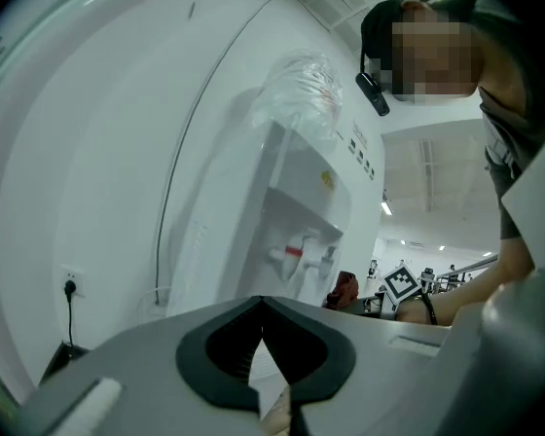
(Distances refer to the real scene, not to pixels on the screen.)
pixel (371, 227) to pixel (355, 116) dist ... 93 cm
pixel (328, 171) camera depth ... 26 cm
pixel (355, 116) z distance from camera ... 98 cm
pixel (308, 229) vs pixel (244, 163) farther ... pixel (308, 229)
